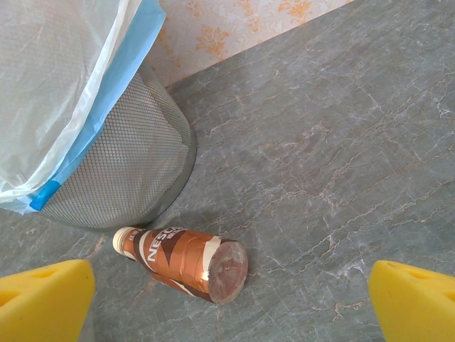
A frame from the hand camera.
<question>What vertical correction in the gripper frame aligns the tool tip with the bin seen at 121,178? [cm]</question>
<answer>Down by 6 cm.</answer>
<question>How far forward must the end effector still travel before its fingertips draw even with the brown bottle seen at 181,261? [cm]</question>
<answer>10 cm.</answer>
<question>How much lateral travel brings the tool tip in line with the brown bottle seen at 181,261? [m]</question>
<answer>Left by 0.04 m.</answer>
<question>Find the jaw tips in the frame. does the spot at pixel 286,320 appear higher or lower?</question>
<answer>Lower.</answer>
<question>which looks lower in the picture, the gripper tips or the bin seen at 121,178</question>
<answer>The gripper tips.</answer>
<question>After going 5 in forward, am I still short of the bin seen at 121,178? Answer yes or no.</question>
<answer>Yes.</answer>
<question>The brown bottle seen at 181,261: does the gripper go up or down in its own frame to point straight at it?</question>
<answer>Down.</answer>
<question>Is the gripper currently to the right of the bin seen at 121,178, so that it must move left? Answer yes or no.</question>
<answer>Yes.</answer>
